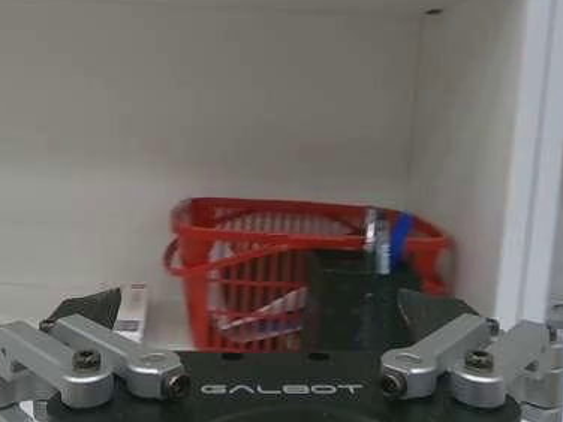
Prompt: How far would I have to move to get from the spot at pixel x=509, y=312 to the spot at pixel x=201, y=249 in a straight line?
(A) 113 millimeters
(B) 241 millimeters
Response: (B)

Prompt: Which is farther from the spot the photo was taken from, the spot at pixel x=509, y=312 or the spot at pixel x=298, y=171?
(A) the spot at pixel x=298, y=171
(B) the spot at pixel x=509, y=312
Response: (A)

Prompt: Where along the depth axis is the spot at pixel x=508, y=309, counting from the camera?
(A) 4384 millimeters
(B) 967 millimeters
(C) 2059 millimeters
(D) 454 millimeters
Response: (D)

